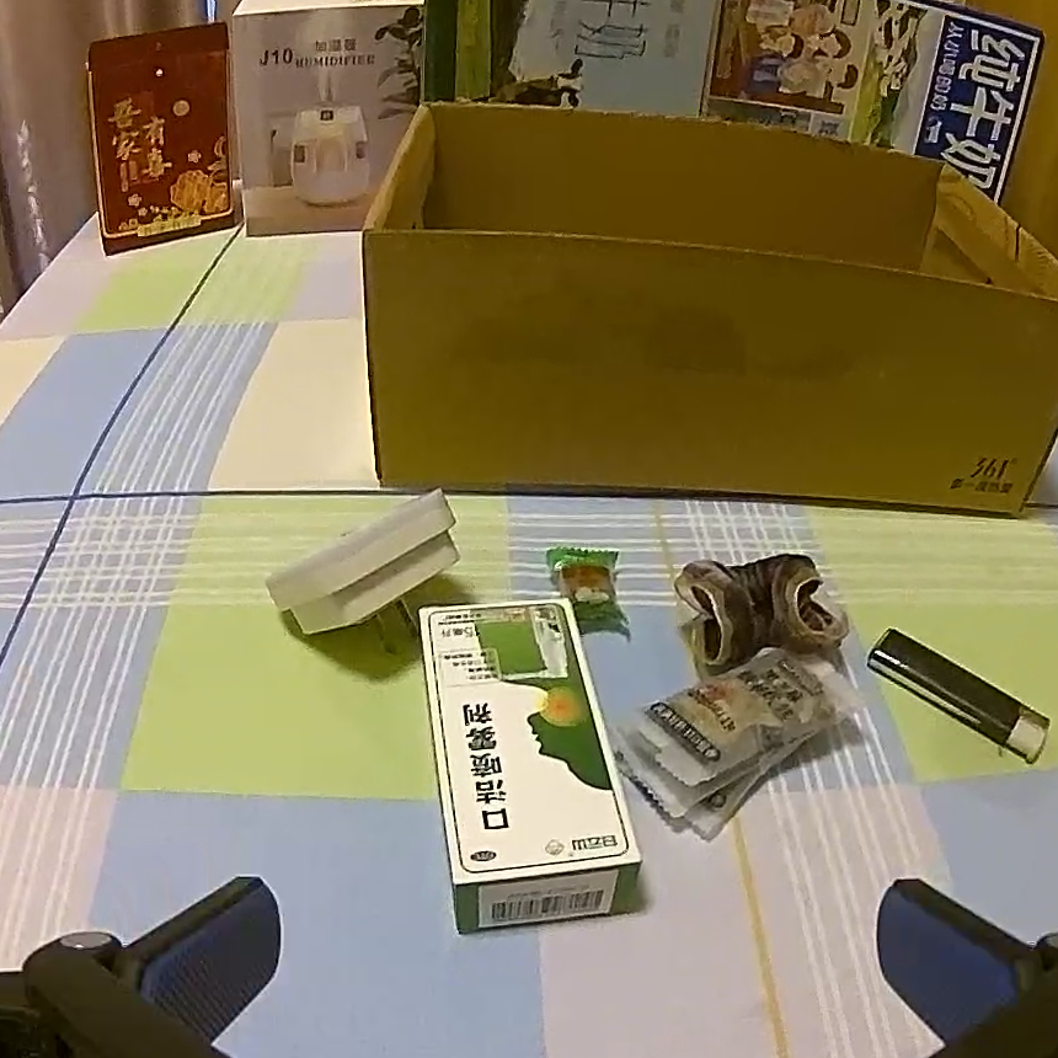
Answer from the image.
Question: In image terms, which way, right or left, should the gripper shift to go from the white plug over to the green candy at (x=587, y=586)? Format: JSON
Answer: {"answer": "right"}

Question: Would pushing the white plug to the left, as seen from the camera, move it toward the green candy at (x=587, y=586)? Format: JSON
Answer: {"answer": "no"}

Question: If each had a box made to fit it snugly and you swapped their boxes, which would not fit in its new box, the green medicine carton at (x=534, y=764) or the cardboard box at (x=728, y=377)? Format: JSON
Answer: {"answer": "the cardboard box"}

